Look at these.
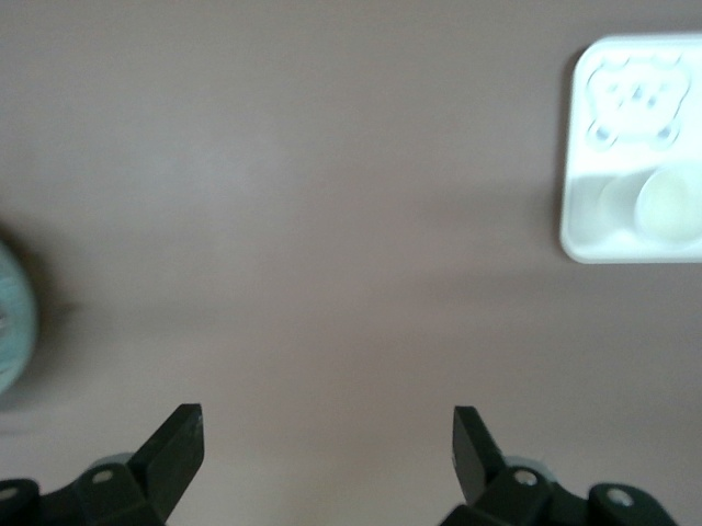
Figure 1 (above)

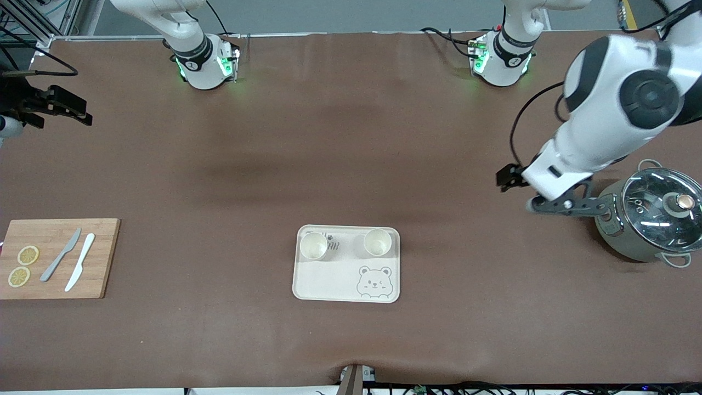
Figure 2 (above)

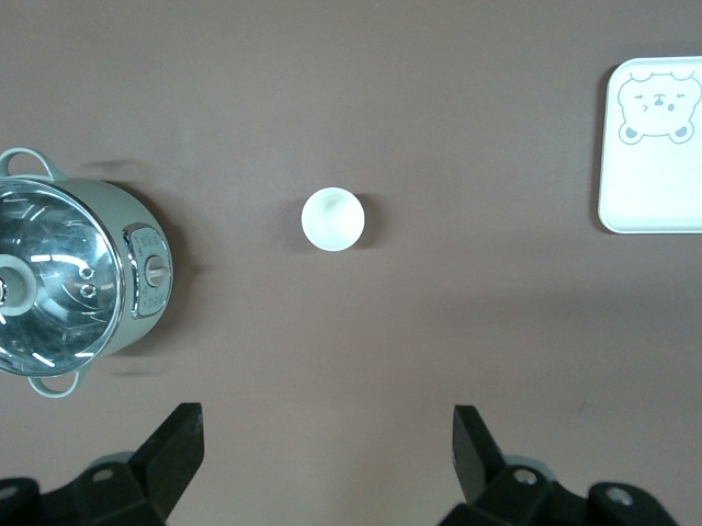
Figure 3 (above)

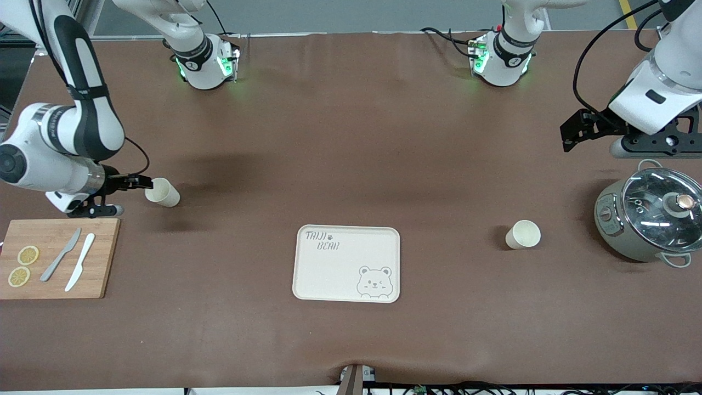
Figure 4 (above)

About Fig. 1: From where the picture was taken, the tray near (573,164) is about 44.3 cm away.
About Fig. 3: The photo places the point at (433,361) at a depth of 62.0 cm.
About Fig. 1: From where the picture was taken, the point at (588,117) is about 43.3 cm away.
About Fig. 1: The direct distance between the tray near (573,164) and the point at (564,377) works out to 24.2 cm.
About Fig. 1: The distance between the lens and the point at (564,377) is 49.4 cm.
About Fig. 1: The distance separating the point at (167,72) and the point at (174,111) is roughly 4.1 cm.
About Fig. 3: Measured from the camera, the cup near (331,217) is 53.1 cm away.
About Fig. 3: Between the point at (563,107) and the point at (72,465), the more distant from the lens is the point at (72,465).
